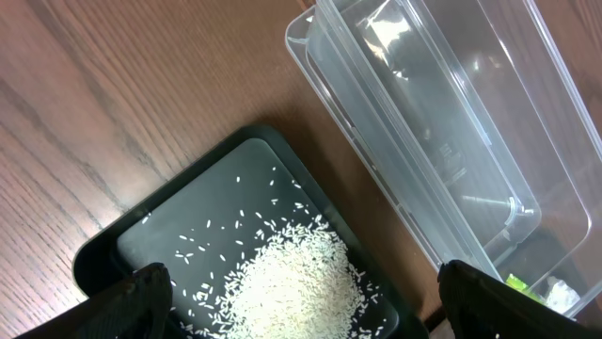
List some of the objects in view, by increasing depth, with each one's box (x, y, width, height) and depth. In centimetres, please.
1. black plastic tray: [73, 126, 355, 212], 27.7 cm
2. white rice pile: [214, 224, 153, 115], 30.0 cm
3. clear plastic container: [286, 0, 316, 316], 32.8 cm
4. white crumpled plastic: [545, 277, 35, 37], 32.9 cm

